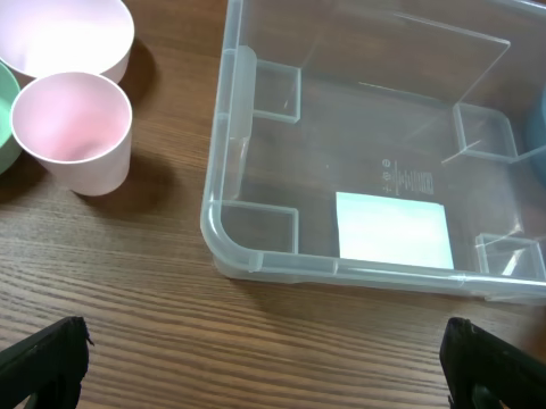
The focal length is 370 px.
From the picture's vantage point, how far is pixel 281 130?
0.383m

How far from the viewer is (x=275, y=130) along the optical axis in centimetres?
38.2

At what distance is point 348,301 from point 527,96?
33.0 cm

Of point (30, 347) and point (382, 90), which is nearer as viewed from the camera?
point (30, 347)

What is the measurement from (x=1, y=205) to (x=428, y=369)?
1.279 ft

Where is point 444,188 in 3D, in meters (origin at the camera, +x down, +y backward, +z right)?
(-0.018, -0.405, 0.187)

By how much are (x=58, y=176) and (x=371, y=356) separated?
0.955 feet

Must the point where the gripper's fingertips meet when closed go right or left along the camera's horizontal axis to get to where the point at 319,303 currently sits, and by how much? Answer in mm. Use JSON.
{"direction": "right", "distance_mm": 43}

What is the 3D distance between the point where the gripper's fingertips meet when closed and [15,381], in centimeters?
5.3

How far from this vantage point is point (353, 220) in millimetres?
364

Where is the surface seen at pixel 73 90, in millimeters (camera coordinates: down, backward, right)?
(-85, -272, -149)

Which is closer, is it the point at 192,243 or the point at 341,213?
the point at 192,243

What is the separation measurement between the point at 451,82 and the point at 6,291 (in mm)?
478

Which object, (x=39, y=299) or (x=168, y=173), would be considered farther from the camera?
(x=168, y=173)

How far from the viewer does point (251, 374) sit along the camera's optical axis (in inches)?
11.53

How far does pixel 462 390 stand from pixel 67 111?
0.310m

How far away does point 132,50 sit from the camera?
0.377 m

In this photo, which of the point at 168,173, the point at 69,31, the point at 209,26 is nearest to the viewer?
the point at 168,173

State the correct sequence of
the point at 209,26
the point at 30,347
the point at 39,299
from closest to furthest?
the point at 30,347 → the point at 39,299 → the point at 209,26

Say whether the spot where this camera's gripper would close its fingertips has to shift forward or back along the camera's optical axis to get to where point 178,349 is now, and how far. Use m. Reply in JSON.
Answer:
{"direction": "forward", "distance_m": 0.191}

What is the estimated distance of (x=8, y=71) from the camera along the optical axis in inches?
11.39

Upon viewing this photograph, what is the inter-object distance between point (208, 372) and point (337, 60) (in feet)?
1.086

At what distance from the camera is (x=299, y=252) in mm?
339

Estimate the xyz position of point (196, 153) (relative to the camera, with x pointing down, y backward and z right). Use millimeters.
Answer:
(-48, -352, -73)

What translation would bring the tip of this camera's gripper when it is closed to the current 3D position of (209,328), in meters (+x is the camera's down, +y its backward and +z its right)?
(0.067, -0.203, -0.049)

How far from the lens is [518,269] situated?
39.0 cm

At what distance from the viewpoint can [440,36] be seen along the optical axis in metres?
0.366
